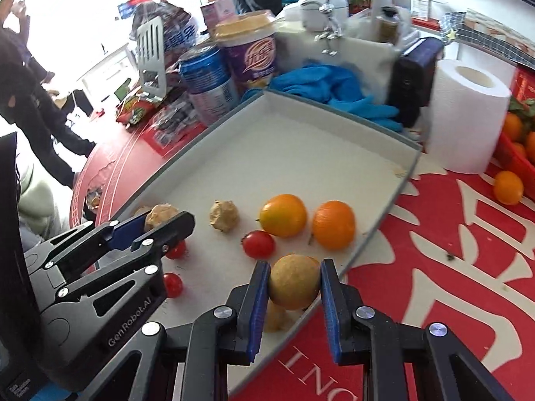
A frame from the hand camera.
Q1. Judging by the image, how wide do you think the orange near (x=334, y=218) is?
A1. 1.2 in

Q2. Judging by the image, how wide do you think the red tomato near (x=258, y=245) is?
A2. 0.9 in

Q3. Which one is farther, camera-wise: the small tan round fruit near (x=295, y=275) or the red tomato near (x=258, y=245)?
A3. The red tomato

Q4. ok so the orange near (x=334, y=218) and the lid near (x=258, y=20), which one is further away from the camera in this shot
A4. The lid

